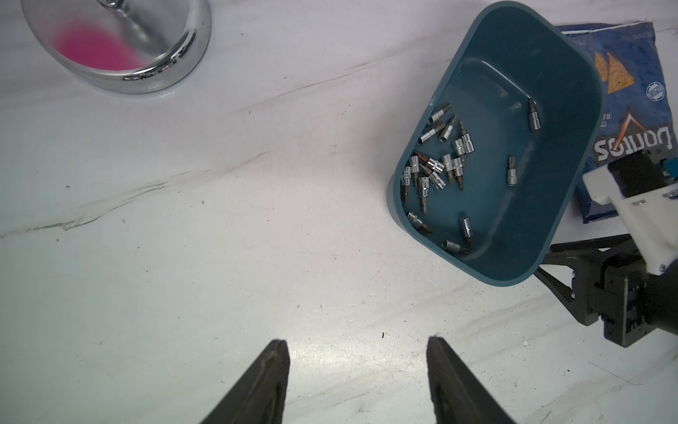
Query: How big is the gap between the gripper tips and the teal storage box at pixel x=516, y=60?
Result: Measured at the fingertips, my distance to the teal storage box at pixel x=516, y=60 is 35.1 centimeters.
